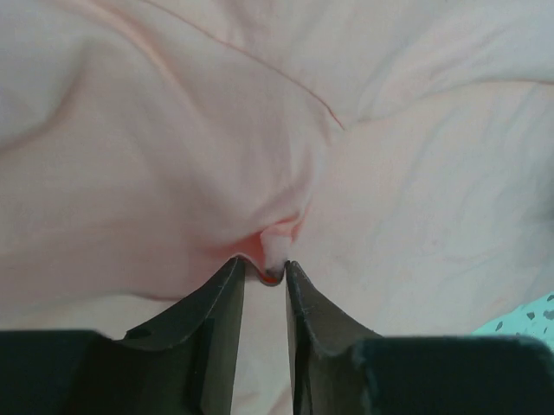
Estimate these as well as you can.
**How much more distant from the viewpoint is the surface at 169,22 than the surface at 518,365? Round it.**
0.10 m

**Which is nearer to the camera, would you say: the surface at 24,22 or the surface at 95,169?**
the surface at 24,22

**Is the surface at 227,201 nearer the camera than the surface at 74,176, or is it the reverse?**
the surface at 74,176

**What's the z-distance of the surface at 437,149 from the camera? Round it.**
0.22 m

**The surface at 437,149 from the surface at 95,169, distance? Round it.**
0.19 m

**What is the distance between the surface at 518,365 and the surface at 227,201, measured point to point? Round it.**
0.14 m

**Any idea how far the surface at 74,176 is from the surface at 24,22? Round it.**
0.06 m

